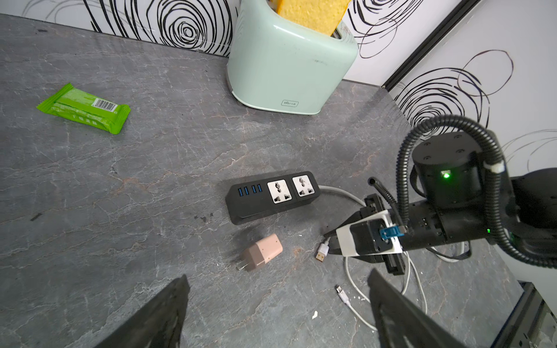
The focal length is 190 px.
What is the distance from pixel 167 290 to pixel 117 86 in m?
0.364

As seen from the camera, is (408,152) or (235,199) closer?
(408,152)

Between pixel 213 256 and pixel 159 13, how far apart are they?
0.443 meters

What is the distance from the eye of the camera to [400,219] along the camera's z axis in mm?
197

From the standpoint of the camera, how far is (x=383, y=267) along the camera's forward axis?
1.196ft

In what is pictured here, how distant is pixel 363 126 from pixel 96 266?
62.1 centimetres

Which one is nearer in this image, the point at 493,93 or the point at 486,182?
the point at 486,182

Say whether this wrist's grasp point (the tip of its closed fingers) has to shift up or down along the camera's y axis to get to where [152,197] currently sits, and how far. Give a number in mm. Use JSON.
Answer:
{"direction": "up", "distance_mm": 24}

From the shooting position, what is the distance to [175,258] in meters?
0.241

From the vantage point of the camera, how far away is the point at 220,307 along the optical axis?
0.236 m

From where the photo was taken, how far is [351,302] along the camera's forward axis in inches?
12.09

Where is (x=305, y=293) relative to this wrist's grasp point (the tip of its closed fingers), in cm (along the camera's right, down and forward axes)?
(4.2, 11.1, 19.0)

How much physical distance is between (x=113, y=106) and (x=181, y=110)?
3.65 inches

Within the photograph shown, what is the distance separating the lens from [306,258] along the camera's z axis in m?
0.311

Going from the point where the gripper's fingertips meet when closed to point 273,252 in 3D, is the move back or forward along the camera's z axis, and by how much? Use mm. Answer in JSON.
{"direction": "forward", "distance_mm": 157}

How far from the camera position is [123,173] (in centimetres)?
26.0

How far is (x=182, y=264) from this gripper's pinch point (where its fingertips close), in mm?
194

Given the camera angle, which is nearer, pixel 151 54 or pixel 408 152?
pixel 408 152

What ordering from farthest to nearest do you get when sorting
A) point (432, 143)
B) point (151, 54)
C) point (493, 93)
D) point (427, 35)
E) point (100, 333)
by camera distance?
point (427, 35) > point (493, 93) > point (151, 54) > point (432, 143) > point (100, 333)

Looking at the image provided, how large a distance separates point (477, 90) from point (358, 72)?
35.7 centimetres

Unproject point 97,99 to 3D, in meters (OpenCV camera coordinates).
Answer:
(-0.252, -0.101, 0.274)

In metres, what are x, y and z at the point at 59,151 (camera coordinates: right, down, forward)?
(-0.271, -0.029, 0.242)

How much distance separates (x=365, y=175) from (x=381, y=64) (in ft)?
1.586

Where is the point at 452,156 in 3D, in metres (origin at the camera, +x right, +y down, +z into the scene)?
(0.182, -0.019, 0.201)

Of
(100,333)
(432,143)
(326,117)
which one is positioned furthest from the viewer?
(326,117)

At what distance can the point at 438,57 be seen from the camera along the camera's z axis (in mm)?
684

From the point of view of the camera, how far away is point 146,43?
380mm
